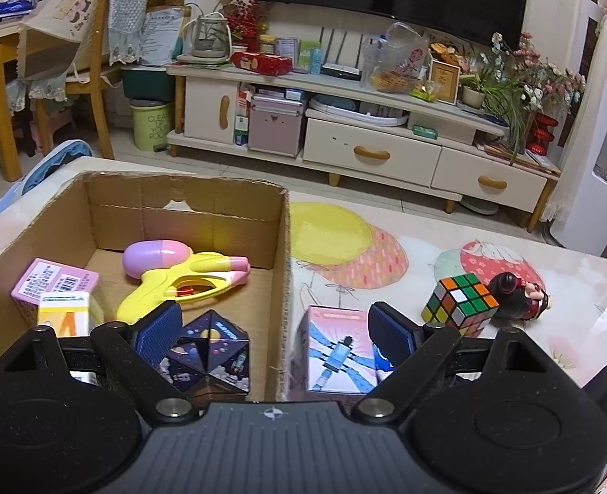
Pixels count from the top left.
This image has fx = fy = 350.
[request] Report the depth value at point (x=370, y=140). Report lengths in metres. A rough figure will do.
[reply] I'd estimate 1.3m.
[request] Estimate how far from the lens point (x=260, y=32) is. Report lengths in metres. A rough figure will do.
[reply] The camera is 1.3m from point (x=260, y=32).
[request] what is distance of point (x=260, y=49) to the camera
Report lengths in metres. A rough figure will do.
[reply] Roughly 1.3m from the viewpoint.
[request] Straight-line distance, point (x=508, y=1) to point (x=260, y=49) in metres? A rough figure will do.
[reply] Best guess: 1.1m.
